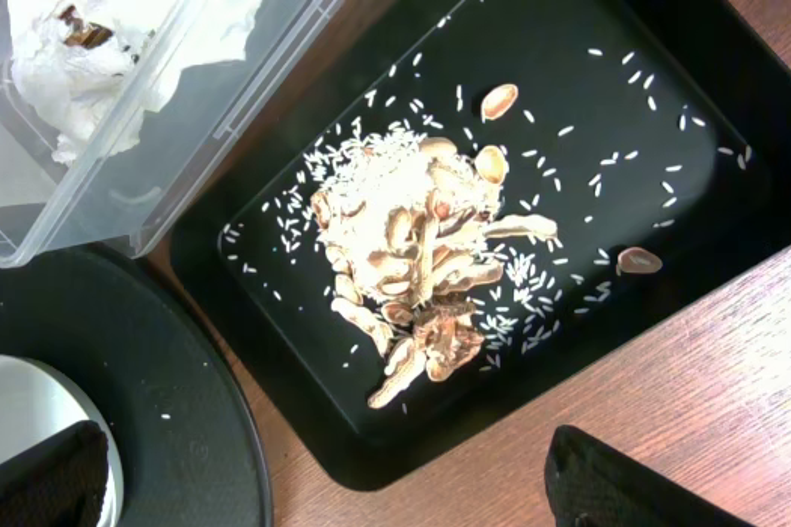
(1) Is the gripper going to be short of the black tray located at 520,42 even after moving 27cm in the direction it points? Return a boolean.
Solution: False
(2) What left-right and up-down translation of the end effector aligns it with the black tray located at 520,42, leaving depth alone?
Solution: Right 9.7cm and up 7.4cm
